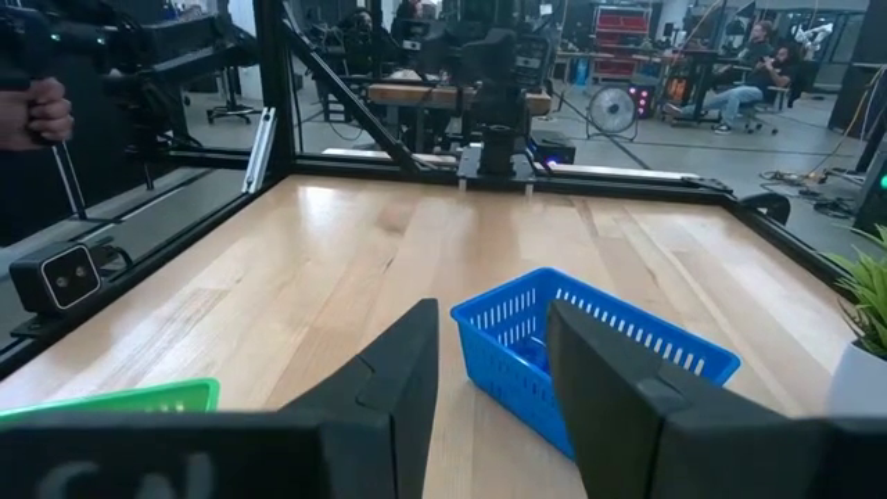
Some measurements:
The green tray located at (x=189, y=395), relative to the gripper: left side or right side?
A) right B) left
B) left
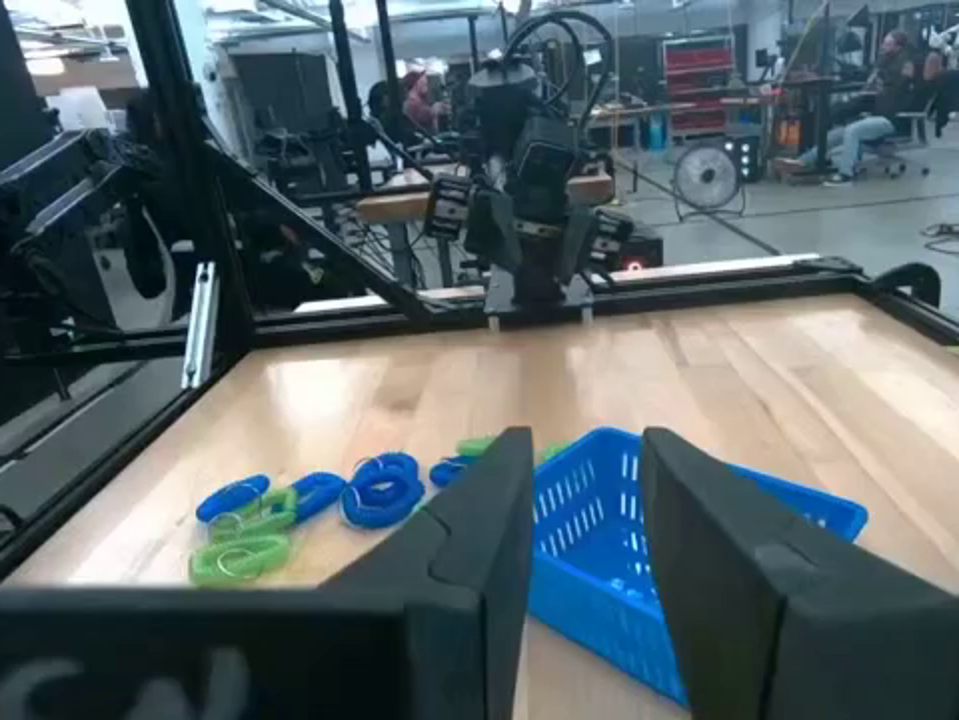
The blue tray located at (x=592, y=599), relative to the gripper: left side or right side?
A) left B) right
B) right
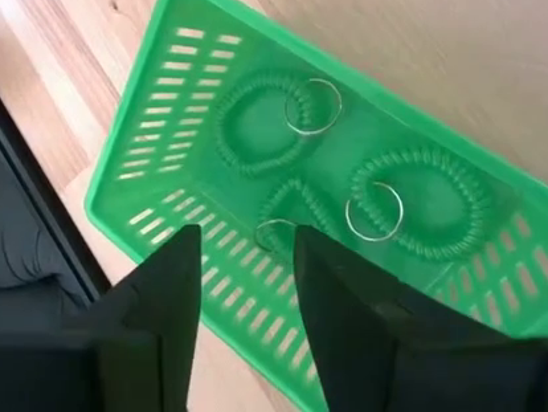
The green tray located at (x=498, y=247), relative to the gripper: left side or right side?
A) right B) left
A) right
